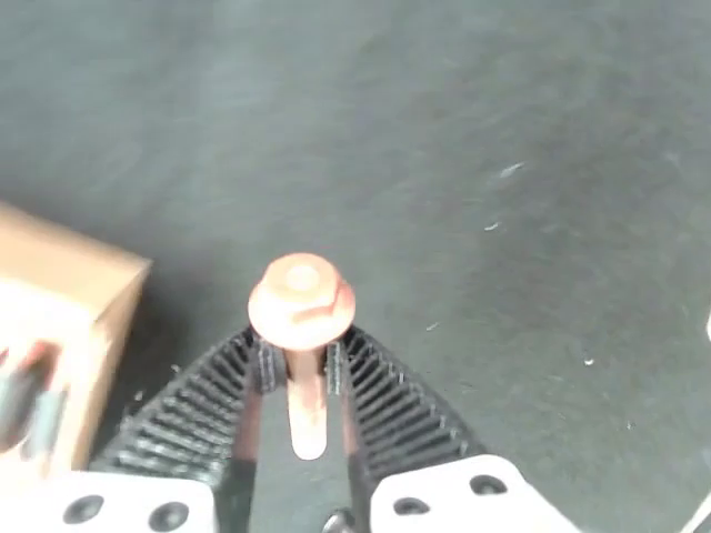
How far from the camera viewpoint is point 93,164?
15.5cm

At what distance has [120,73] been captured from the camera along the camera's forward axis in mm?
144

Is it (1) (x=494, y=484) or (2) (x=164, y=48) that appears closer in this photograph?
(1) (x=494, y=484)

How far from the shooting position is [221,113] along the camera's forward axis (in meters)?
0.148

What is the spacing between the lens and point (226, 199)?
0.522ft

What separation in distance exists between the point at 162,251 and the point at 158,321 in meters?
0.028

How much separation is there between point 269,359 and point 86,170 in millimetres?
91

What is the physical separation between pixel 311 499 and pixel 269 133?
151mm

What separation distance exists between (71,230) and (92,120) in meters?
0.038

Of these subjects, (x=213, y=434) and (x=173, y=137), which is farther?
(x=173, y=137)

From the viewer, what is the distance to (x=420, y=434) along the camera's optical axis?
0.291ft

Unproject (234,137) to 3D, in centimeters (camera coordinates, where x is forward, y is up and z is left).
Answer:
(15.1, 3.6, 3.3)

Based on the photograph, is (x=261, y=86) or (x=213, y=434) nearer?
(x=213, y=434)

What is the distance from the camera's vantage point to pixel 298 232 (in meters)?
0.164

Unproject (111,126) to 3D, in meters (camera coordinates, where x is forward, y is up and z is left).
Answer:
(0.150, 0.039, 0.069)

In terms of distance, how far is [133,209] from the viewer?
16.1 cm

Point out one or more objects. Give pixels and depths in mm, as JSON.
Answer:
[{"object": "copper bolt", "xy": [301, 305], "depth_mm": 103}]

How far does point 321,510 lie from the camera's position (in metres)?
0.214
